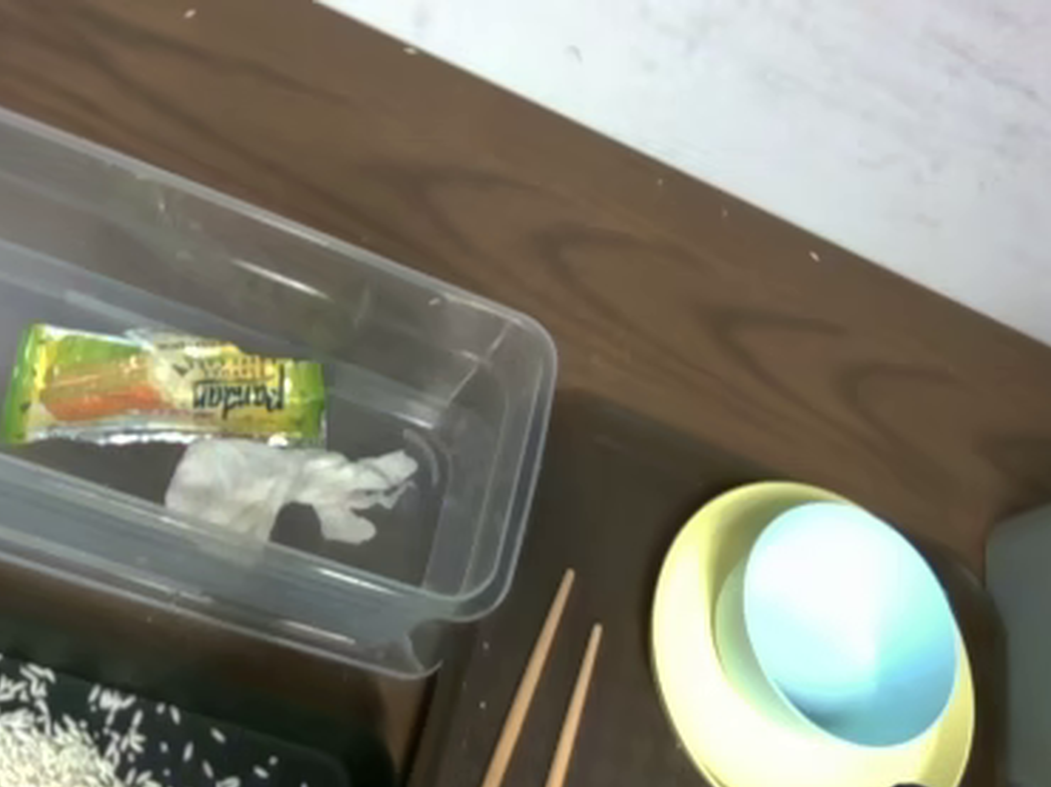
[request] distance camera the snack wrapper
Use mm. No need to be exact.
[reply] 410
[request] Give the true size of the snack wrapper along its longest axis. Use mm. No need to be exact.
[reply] 131
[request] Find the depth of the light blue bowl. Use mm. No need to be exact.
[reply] 477
